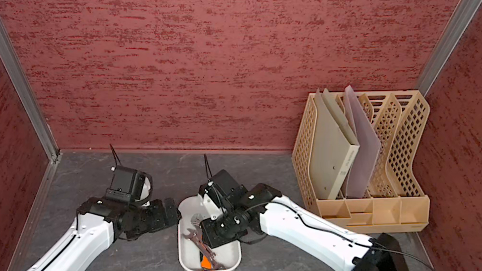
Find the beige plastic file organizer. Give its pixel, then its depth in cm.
(394, 199), 99.5 cm
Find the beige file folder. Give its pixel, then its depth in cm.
(334, 153), 86.5 cm
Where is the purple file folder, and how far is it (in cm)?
(359, 179), 100.8 cm
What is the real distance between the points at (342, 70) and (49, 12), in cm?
82.3
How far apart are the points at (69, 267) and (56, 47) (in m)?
0.72
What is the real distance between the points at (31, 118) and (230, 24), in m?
0.69
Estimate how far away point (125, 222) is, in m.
0.64
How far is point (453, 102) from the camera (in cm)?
93.6
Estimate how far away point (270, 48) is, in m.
0.96
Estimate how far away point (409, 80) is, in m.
1.04
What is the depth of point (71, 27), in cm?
92.0
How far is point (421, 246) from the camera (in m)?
1.06
